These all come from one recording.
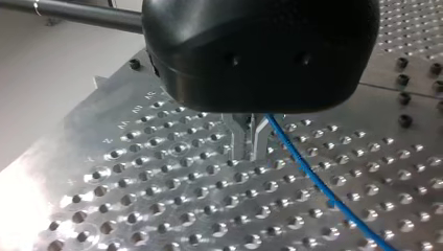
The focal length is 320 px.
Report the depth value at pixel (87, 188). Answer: 8.1 inches
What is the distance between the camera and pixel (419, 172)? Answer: 8.4 inches
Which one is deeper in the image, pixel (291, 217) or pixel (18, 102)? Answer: pixel (18, 102)
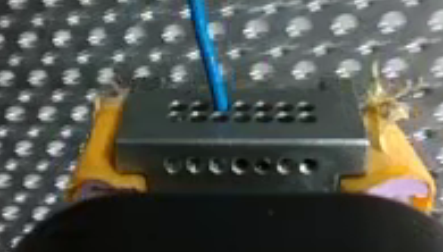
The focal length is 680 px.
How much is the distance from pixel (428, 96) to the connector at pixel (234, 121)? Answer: 7.4 inches
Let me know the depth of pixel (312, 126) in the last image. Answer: 4.7 inches
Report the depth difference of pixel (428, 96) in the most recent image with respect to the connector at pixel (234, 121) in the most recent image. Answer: 6.6 inches
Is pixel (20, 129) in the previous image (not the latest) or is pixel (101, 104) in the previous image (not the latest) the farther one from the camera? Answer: pixel (20, 129) in the previous image (not the latest)
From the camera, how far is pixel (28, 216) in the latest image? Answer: 15.5 inches
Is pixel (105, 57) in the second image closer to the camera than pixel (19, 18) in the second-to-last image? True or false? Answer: true
